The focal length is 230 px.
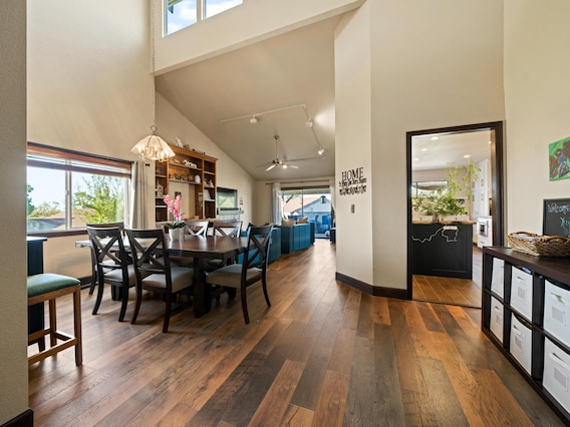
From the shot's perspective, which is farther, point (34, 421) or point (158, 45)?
point (158, 45)

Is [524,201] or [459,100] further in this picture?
[459,100]

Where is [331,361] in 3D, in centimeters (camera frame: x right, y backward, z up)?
(34, -160, -106)

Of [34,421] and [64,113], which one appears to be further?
[64,113]

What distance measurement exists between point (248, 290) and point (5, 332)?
228cm

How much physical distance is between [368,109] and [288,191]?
261 inches

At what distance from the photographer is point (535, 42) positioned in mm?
1899

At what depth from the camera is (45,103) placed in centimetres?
314

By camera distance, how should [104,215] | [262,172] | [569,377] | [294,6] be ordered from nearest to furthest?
1. [569,377]
2. [294,6]
3. [104,215]
4. [262,172]

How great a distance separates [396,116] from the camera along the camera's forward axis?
2.71 metres

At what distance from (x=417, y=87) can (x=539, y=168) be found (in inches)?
59.0

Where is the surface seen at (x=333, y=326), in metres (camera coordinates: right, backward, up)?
(0.46, -2.08, -1.05)

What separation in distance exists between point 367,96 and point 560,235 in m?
2.32

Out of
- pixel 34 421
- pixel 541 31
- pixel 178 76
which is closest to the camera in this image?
pixel 34 421

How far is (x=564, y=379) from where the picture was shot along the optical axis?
1.07 meters

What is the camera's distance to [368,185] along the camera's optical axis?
112 inches

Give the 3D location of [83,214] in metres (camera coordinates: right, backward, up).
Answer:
(-3.11, -3.73, -0.01)

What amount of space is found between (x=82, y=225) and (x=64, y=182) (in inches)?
26.0

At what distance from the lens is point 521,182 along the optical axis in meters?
2.14

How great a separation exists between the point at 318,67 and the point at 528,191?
3.65 meters

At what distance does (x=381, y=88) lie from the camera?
9.05 ft

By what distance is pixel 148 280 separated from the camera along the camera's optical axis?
2242 millimetres

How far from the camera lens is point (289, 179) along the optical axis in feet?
29.8
